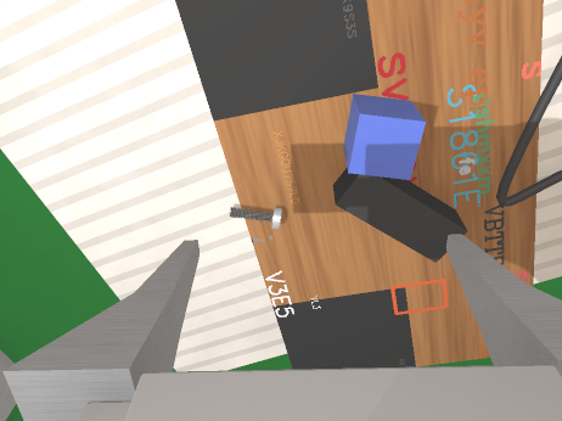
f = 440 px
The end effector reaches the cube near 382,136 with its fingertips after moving 4.0cm to the right, 1.5cm up and 8.5cm forward.
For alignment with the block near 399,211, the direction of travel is right.
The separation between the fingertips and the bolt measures 13.5cm.
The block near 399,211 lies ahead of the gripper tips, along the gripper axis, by 9.8cm.
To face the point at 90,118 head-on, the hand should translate 14.8cm to the left and 1.1cm up.
